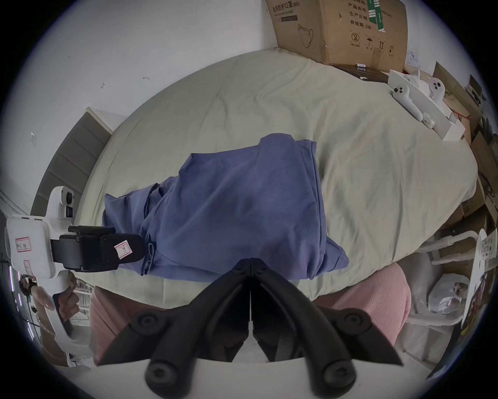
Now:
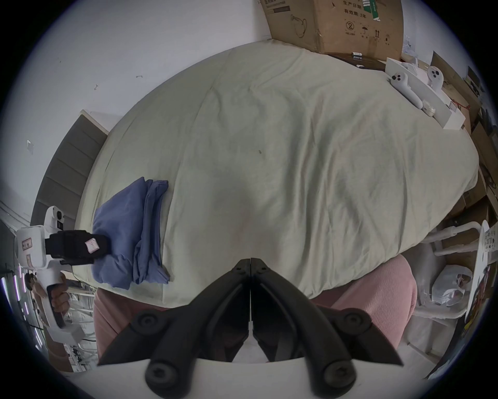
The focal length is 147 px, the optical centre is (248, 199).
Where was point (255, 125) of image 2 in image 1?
[260, 135]
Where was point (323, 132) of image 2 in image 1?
[324, 145]
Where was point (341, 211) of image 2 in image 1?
[339, 220]
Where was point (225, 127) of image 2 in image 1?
[231, 135]
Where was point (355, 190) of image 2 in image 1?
[352, 201]
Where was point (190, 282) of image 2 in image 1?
[191, 283]
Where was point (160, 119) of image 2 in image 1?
[166, 122]
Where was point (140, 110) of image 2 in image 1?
[146, 112]
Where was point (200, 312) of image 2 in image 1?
on the gripper
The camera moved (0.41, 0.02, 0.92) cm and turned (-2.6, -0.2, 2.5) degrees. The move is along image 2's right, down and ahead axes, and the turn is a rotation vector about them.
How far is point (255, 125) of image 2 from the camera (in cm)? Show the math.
In image 1: (260, 135)
Lens distortion: too large to triangulate
Estimated depth: about 21.9 cm
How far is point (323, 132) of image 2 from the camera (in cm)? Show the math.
In image 1: (324, 145)
Lens distortion: too large to triangulate
Estimated depth: about 17.9 cm
